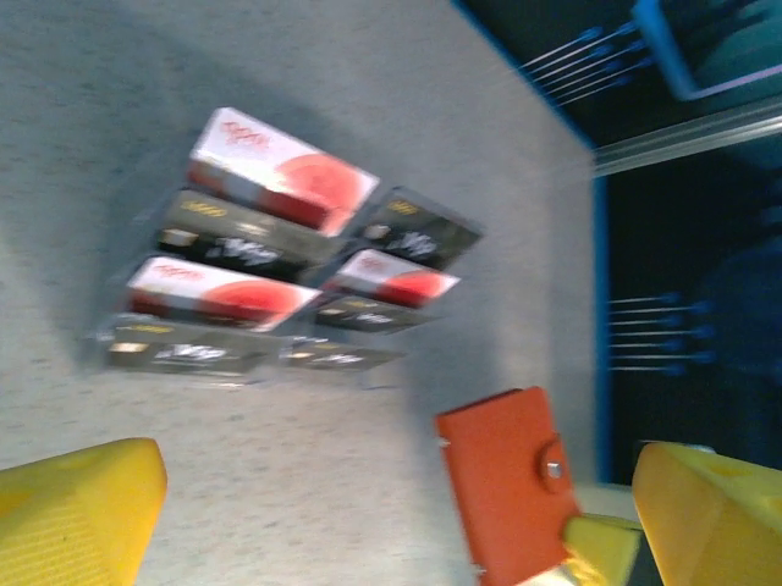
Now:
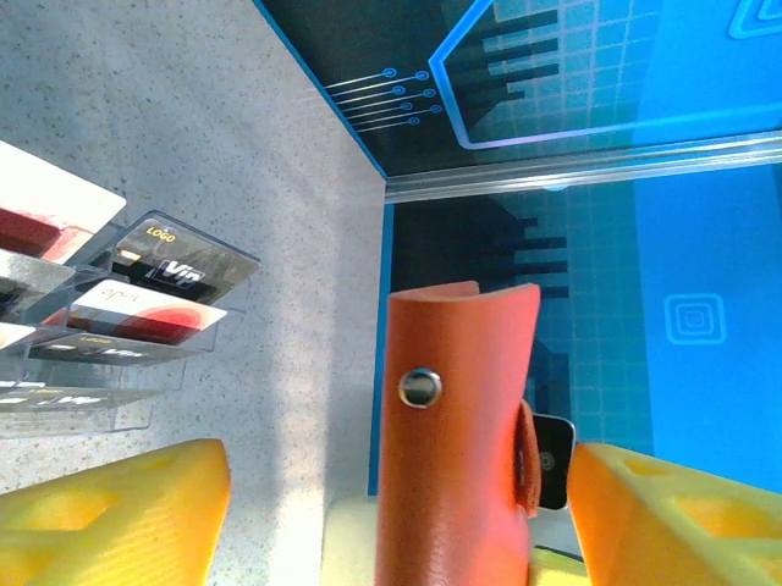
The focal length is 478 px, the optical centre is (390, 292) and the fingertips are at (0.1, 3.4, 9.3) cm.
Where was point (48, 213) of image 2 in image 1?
[320, 196]
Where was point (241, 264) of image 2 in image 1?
[468, 234]
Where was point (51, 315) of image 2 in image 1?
[327, 282]
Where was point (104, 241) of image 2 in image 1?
[363, 216]
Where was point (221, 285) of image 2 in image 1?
[453, 254]
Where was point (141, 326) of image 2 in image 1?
[391, 291]
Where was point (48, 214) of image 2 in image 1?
[320, 197]
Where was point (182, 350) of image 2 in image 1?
[421, 316]
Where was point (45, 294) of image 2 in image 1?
[323, 265]
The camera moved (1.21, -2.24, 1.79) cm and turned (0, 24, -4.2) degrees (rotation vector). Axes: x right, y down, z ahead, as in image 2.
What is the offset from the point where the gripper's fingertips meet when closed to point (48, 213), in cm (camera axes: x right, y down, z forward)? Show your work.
Match in image 1: (320, 196)
Lens distortion: too large to triangulate
Estimated depth: about 18.5 cm
Right of the camera: about -13.5 cm
Down from the camera: about -3.1 cm
From the fingertips = (right, down, depth) - fingertips = (-13.5, -3.1, 18.5) - (0.1, 3.4, 9.3) = (-13.6, -6.5, 9.2) cm
Between the fingers? no
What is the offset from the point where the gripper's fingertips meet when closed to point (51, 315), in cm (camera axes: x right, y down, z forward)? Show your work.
Match in image 1: (327, 282)
Lens distortion: small
Without the rotation = (327, 282) rotated by (0, -24, 4.2) degrees = (98, 267)
Parallax in y = 267 - 315 = -48 px
Pixels from centre = 267 - 292 = -25 px
Depth = (focal length * move down - pixels from centre * move ahead) / parallax = (478 * (-2.24) - (-25) * 1.79) / (-48) = (-1070.72 - (-44.75)) / (-48) = -1025.97 / (-48) = 21.4 cm
Right of the camera: about -15.4 cm
Down from the camera: about 1.1 cm
From the fingertips = (right, down, depth) - fingertips = (-15.4, 1.1, 21.4) - (0.1, 3.4, 9.3) = (-15.5, -2.3, 12.1) cm
Between the fingers? no
